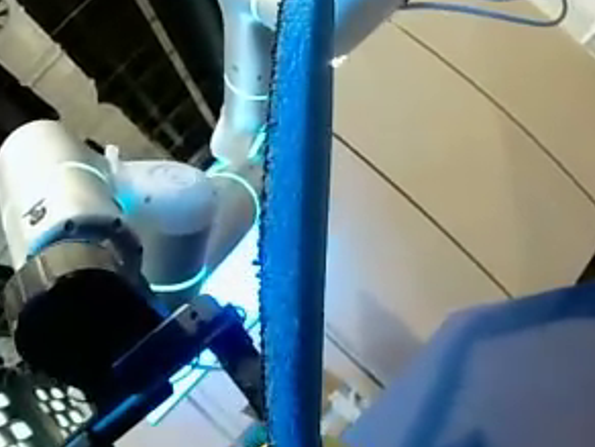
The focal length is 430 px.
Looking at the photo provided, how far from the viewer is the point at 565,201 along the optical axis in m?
2.108

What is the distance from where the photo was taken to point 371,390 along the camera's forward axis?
2.027 m

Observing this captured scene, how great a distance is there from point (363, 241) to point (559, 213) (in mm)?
1144

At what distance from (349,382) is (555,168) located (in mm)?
1664

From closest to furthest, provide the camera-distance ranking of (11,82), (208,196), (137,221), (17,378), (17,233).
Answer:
(17,233)
(137,221)
(208,196)
(11,82)
(17,378)

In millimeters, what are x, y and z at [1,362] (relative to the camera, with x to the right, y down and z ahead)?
(-6189, 2663, 7052)

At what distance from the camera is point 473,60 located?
2.275 metres

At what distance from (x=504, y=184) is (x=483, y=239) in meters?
0.337

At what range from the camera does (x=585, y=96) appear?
2.185 meters

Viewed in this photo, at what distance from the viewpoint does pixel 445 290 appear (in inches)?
81.75

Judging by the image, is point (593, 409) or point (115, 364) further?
point (593, 409)

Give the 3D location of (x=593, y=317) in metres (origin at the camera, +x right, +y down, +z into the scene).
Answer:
(0.309, 0.089, 0.364)

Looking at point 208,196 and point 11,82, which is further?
point 11,82

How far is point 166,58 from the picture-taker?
6000mm

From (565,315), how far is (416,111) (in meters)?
1.988

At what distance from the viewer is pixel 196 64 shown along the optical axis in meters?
6.308

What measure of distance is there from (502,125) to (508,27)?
0.711m

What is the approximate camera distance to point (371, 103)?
2275mm

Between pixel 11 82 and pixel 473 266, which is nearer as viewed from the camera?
pixel 473 266

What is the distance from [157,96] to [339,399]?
5886 mm

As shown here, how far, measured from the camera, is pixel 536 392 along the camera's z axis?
0.356m

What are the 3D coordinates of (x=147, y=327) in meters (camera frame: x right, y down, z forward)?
(-0.080, 0.054, 0.215)

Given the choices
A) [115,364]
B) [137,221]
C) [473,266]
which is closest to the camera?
[115,364]
